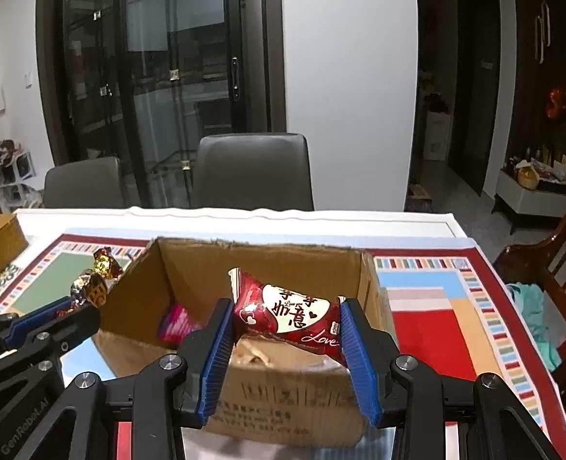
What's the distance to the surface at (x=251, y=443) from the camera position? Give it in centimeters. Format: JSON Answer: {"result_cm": 24.3}
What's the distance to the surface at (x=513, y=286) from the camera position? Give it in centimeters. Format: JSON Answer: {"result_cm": 56.8}
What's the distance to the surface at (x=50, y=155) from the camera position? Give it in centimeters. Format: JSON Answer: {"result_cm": 148.7}
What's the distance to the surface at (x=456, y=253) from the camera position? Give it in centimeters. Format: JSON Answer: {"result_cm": 49.9}
